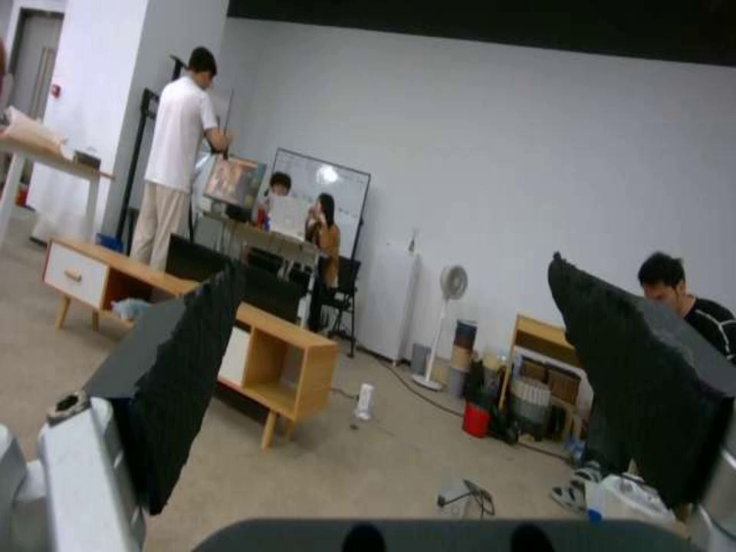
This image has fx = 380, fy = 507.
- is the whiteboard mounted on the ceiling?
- No, it's standing upright near the back wall behind the table.
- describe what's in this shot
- A tilted view of a workspace with a low wooden cabinet, people around a table by a whiteboard, a white fan, assorted bins and shelving along the wall, another person at right, and dark gripper fingers in the foreground.
- Is the surface at (395, 325) in excess of 2 m from the lens?
- yes
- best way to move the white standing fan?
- Grip it by the pole and keep it upright, staying clear of the round head and any cord.
- how far between the monitor located at (232, 182) and the pedestal fan located at (454, 282)
- approx. 2.30 m
